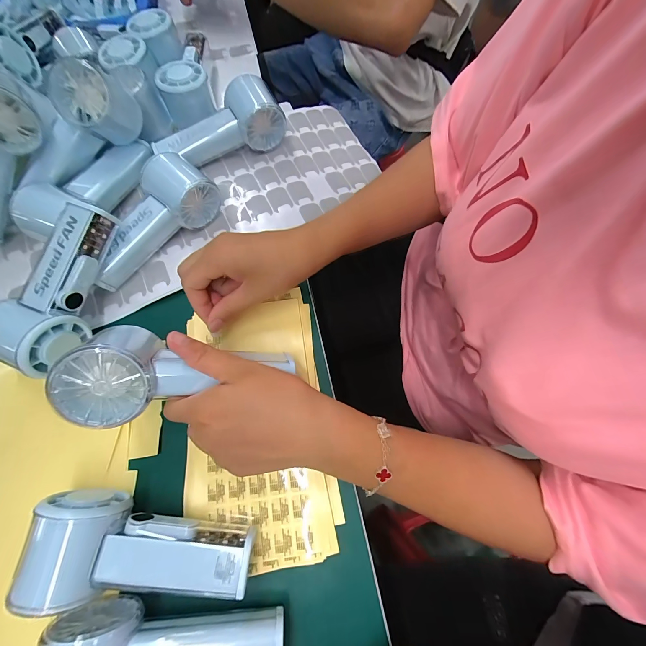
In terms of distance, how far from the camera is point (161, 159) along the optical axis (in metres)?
0.286

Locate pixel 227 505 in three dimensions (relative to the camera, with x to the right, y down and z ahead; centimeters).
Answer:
(-7.8, 14.9, 23.7)

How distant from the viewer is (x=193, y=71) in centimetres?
33.3

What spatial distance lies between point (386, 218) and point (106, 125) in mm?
297

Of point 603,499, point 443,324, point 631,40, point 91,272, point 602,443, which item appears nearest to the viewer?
point 631,40

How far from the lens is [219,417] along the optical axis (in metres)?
0.183

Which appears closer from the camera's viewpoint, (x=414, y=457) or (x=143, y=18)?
(x=414, y=457)

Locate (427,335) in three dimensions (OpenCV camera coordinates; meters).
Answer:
(0.134, 0.016, 0.372)

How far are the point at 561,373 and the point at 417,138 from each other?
2.347 ft

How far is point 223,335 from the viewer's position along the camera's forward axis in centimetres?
28.2

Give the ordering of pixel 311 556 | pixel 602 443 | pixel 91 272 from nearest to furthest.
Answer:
1. pixel 602 443
2. pixel 311 556
3. pixel 91 272

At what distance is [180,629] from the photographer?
19.8 cm

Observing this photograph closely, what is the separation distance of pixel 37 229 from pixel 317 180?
0.296 m

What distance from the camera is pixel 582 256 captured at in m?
0.169

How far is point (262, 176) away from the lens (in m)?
0.356

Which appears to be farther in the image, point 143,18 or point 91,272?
point 143,18

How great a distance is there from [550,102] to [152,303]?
1.156ft

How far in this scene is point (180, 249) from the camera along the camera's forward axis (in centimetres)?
31.8

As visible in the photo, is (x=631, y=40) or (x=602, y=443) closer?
(x=631, y=40)

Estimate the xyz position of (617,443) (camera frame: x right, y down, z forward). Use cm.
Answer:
(16.4, 6.7, 16.2)

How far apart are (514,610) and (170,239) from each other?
0.550 m

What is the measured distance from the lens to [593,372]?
170mm

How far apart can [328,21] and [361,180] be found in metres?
0.224
